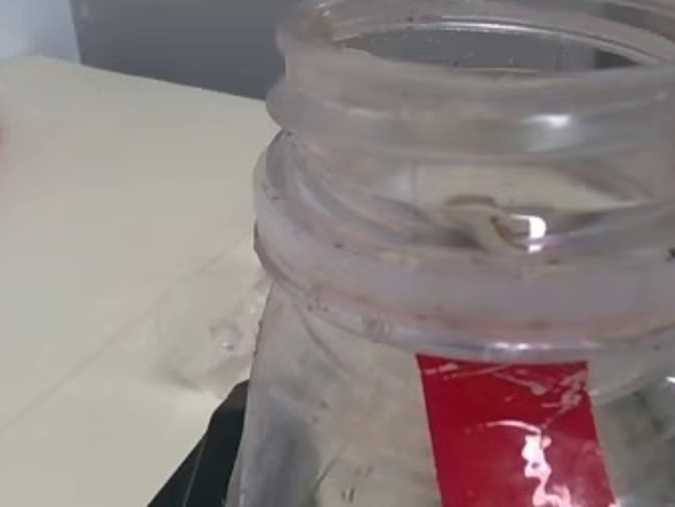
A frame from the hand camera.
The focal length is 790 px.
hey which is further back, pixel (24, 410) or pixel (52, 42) pixel (52, 42)
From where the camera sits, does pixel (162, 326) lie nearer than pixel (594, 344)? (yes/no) No
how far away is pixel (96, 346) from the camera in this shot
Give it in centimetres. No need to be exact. 41
